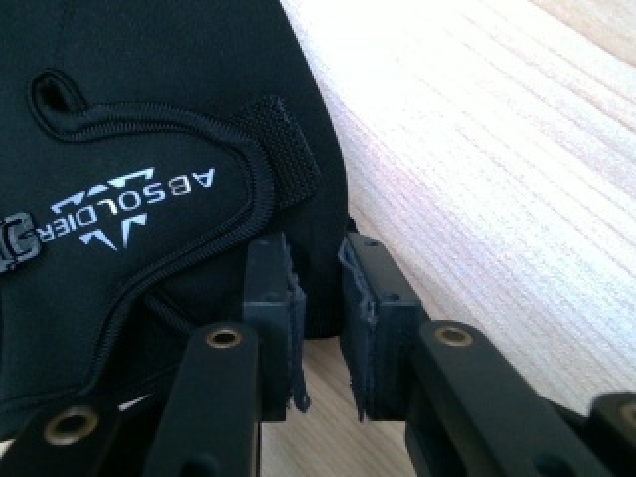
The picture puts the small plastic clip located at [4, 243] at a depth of 79 mm.
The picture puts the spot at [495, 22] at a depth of 127 mm.
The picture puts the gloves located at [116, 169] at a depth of 81 mm.
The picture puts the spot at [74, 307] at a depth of 79 mm.
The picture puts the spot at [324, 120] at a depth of 94 mm.
